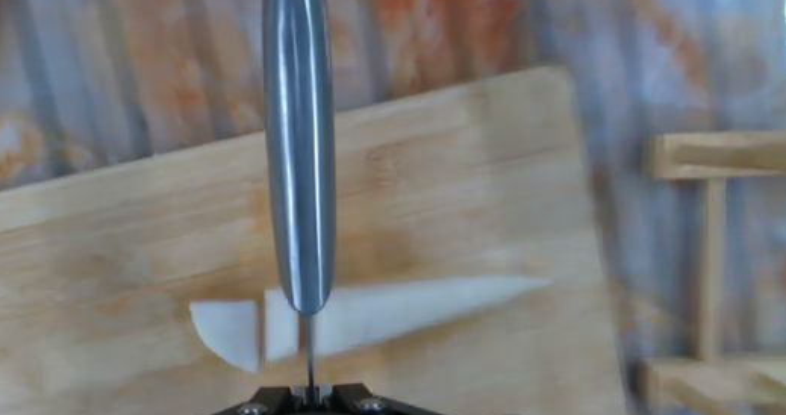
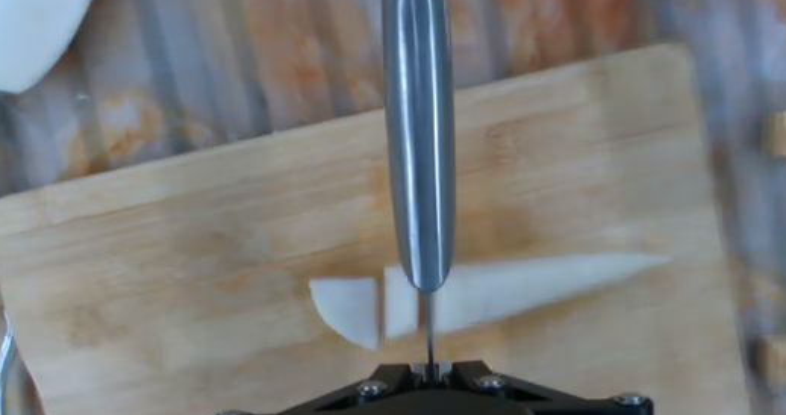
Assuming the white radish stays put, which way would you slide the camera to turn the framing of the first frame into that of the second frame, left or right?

left

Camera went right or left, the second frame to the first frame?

right

